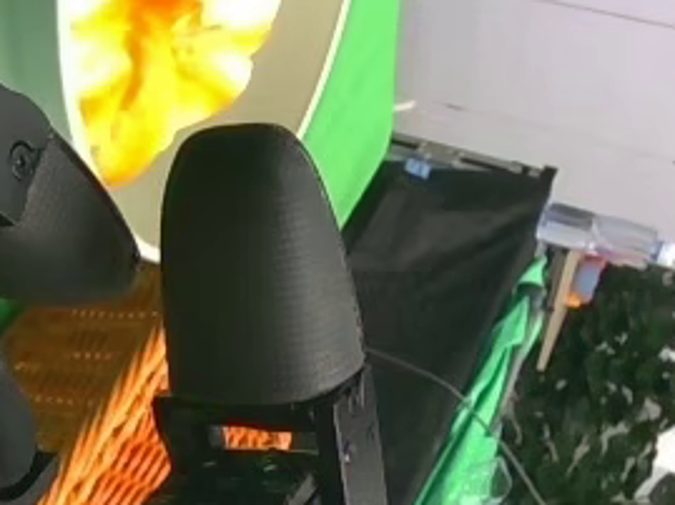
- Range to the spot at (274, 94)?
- 0.42 meters
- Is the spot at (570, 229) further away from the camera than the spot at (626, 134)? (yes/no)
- No
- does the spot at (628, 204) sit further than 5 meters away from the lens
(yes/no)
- No
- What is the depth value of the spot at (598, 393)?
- 4.67 meters
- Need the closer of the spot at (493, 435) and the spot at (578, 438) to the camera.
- The spot at (493, 435)
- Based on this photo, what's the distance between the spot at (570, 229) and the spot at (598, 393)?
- 3.53 meters
